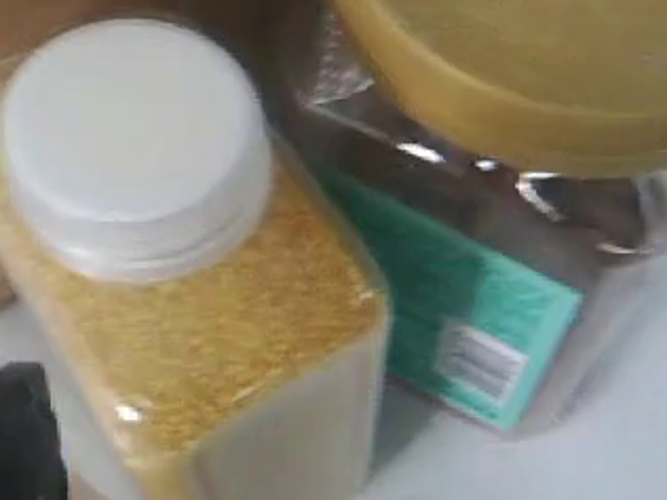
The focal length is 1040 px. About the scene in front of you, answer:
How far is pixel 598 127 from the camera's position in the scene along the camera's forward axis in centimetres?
15.7

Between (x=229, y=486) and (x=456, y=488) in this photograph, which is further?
(x=456, y=488)

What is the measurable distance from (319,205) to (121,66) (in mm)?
46

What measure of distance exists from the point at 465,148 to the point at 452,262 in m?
0.04

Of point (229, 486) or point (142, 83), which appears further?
point (229, 486)

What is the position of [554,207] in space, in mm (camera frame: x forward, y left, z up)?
(188, -40, 8)

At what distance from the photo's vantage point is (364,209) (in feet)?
0.72

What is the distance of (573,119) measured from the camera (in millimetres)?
155

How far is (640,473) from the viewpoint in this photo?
29.5cm

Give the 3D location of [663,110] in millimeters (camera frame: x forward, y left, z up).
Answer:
(154, -50, 21)

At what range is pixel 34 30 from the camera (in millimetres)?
223

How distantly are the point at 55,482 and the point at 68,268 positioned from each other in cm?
7.3

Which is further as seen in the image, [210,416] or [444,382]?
[444,382]

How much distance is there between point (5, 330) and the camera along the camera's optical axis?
32.3 cm

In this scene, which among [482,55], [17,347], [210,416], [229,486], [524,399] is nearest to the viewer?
[482,55]

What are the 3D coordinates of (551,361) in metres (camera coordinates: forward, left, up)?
(0.245, -0.052, -0.026)

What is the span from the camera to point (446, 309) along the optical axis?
0.790 feet

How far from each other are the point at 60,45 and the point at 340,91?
52 mm

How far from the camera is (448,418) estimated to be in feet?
0.99

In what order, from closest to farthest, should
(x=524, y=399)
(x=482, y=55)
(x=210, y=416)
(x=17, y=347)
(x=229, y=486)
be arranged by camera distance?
1. (x=482, y=55)
2. (x=210, y=416)
3. (x=229, y=486)
4. (x=524, y=399)
5. (x=17, y=347)

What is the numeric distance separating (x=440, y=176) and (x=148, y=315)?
0.06 meters

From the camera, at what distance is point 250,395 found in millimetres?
183

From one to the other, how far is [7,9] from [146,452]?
0.309ft
